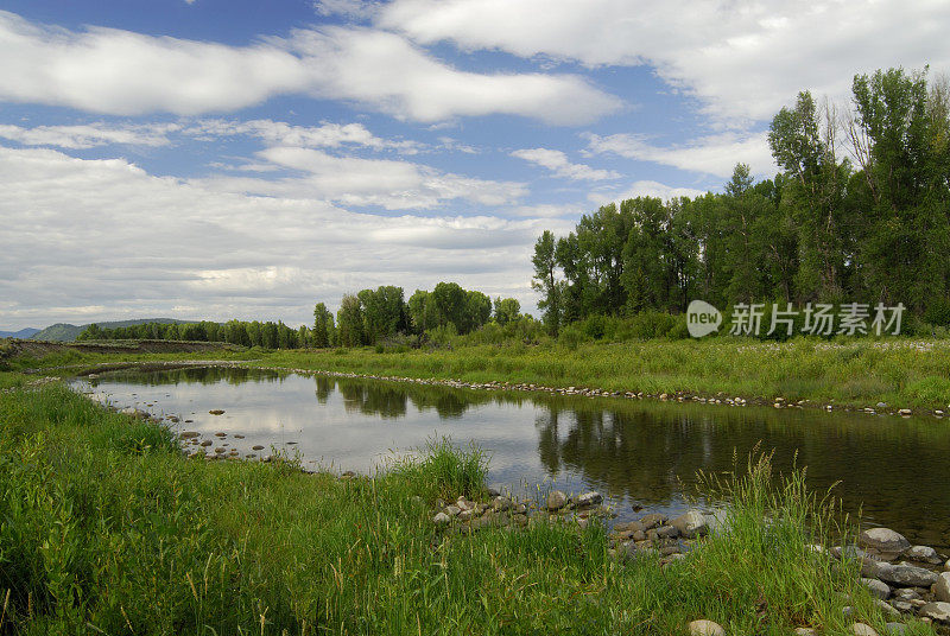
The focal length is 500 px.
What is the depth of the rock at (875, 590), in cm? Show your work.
Opposite edges: (862, 577), (889, 598)
True span ≈ 35.3 cm
Span in the image = √((889 - 862)² + (598 - 577)²) = 34 px
Distance from the camera = focal length × true span / span in the image = 500 × 35.3 / 34 = 519.1 cm
